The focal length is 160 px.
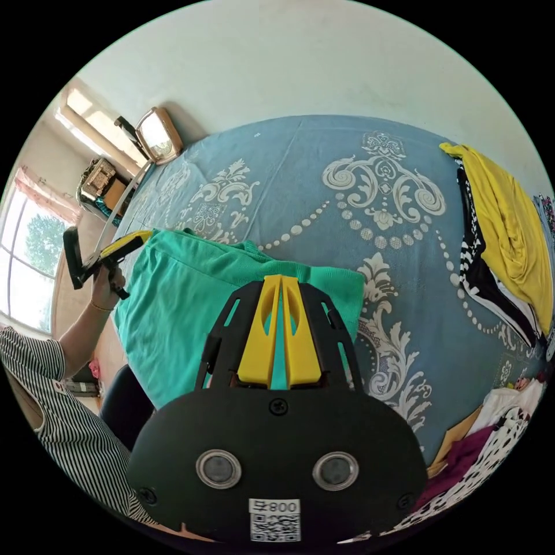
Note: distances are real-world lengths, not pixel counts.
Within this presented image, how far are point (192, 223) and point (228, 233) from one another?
172mm

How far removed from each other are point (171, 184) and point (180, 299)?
678mm

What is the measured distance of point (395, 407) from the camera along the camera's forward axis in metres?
0.16

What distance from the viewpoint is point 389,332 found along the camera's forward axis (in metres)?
0.20

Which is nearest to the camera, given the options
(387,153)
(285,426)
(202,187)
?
(285,426)

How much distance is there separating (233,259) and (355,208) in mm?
254

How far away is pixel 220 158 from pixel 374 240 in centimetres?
63.0

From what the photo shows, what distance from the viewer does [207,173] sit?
1.645 ft

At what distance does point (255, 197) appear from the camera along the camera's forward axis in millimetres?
369

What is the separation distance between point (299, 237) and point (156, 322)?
406mm

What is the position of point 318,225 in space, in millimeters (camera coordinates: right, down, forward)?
(73, -106, 288)

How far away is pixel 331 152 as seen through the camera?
32.9 centimetres

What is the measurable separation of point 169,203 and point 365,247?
74.8 cm

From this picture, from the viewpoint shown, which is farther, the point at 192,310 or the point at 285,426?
the point at 192,310

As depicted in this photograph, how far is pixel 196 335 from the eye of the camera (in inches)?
11.30

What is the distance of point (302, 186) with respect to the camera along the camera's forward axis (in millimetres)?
328

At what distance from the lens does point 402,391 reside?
16.4 cm

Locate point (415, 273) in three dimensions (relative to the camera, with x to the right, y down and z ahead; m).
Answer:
(0.218, -0.014, 0.206)

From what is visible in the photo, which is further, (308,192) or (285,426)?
(308,192)

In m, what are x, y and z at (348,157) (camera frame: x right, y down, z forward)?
(0.171, -0.308, 0.309)

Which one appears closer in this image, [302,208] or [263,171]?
[302,208]

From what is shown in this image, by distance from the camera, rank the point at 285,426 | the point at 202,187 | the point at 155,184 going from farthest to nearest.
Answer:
the point at 155,184 → the point at 202,187 → the point at 285,426

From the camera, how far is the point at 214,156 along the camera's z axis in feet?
1.75
